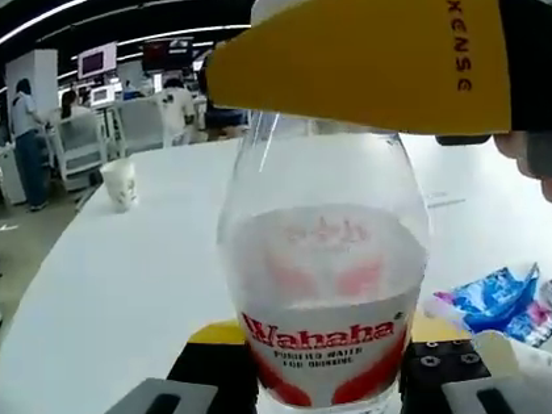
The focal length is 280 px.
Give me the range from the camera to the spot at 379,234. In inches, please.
Roughly 2.5 in.

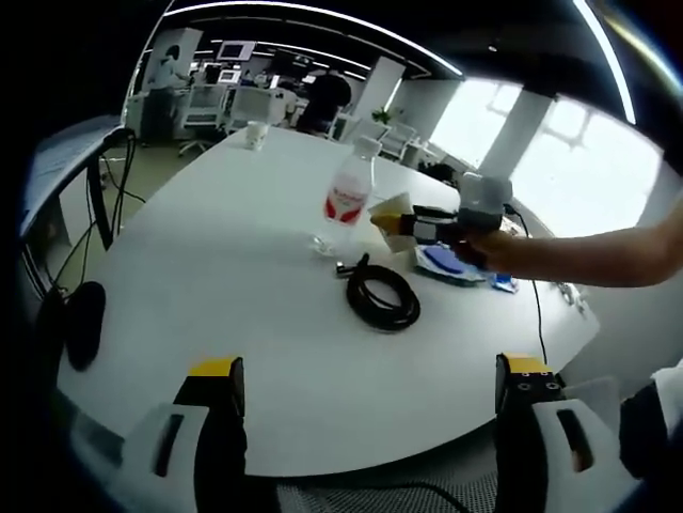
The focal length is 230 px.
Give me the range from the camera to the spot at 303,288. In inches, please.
Roughly 10.8 in.

